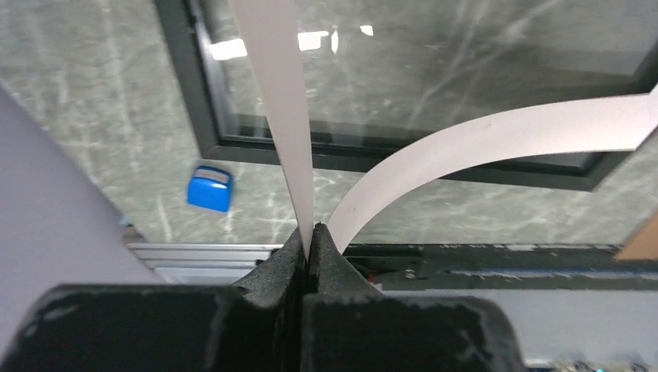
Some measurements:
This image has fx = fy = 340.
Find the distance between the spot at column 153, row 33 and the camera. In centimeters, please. Estimated at 23.1 cm.
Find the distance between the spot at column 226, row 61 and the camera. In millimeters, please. Depth: 242 mm.
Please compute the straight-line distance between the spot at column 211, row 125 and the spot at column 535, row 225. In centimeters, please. Estimated: 35.4 cm.
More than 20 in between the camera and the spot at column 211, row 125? No.
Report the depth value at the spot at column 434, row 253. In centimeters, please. 43.0 cm or so.
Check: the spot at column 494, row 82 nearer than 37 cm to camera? Yes.
